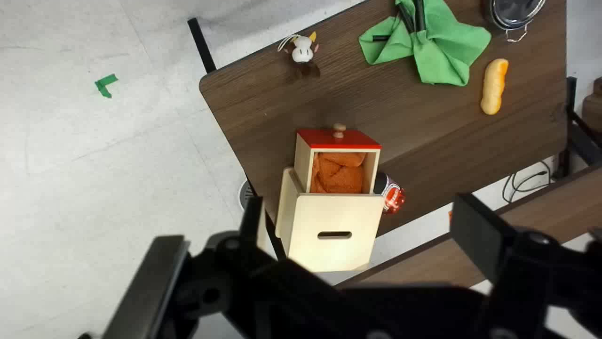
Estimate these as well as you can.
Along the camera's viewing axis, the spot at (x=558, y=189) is 66.0 centimetres out.
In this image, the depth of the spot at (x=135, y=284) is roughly 9.4 centimetres.
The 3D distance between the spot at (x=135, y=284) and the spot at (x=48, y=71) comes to 130.9 centimetres.
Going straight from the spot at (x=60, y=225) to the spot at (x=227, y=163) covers 67.0 centimetres.
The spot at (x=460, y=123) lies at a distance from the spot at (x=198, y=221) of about 110.2 centimetres.
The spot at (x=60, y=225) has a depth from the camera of 131.2 centimetres.
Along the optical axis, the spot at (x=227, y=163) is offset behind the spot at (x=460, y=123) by 69.2 centimetres.
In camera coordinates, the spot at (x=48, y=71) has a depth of 110.0 centimetres.
